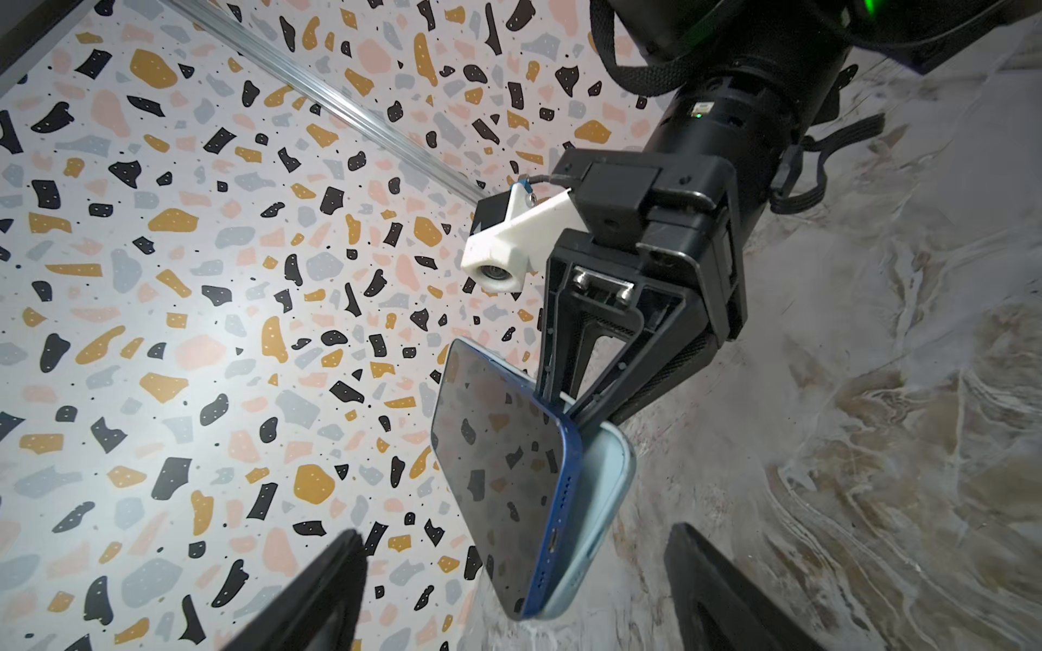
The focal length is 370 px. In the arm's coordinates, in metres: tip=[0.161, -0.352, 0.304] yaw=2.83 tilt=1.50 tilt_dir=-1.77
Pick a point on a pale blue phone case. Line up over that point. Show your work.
Pale blue phone case: at (598, 508)
Where the gripper would land: below the image
Gap right in the image: about -0.004 m
Gap up in the image: about 0.029 m
Image right, in the arm's axes = (cos(yaw), sin(yaw)) = (cos(2.83), sin(2.83)) = (-0.952, 0.307)
Image up, in the arm's axes = (-sin(yaw), cos(yaw)) = (-0.307, -0.952)
Move = gap right * image right + gap up * image up = -0.004 * (-0.952, 0.307) + 0.029 * (-0.307, -0.952) = (-0.005, -0.029) m
Target = tip + move = (0.161, -0.352) + (-0.005, -0.029) = (0.156, -0.381) m
Length of the move = sqrt((-0.005)^2 + (-0.029)^2) = 0.029 m
Already lined up (within 0.02 m)? 0.029 >= 0.02, so no
